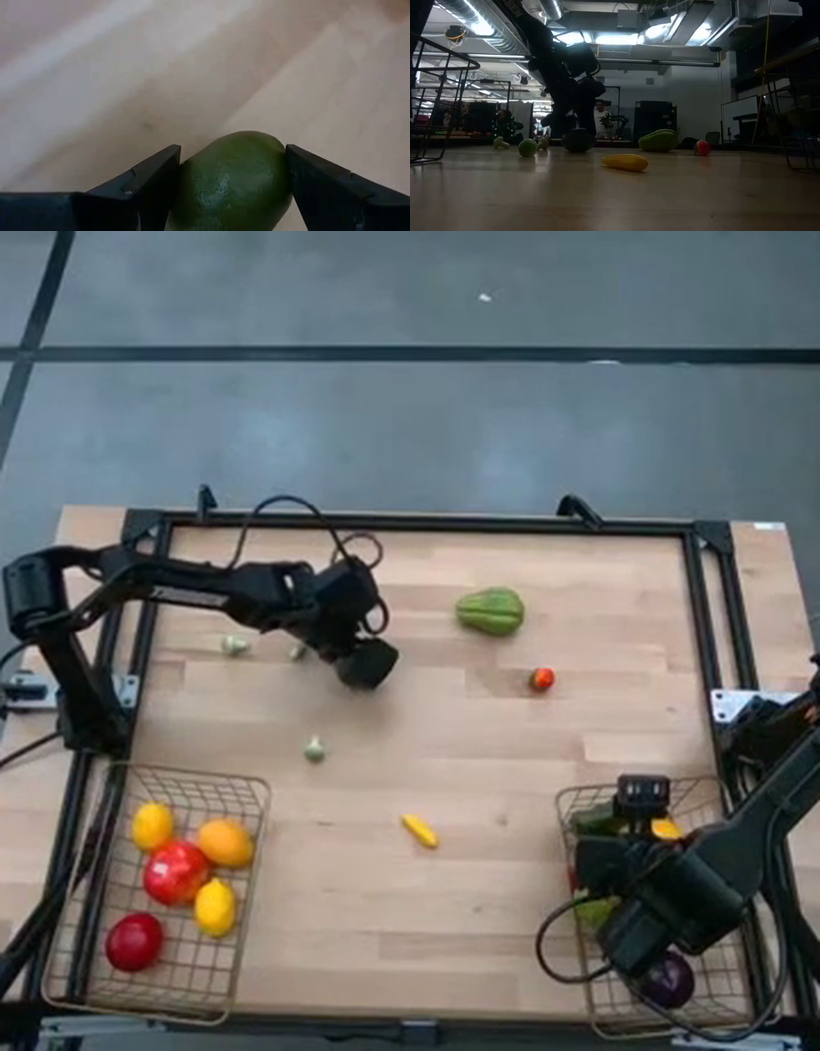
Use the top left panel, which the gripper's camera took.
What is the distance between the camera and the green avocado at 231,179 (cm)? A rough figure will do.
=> 9 cm
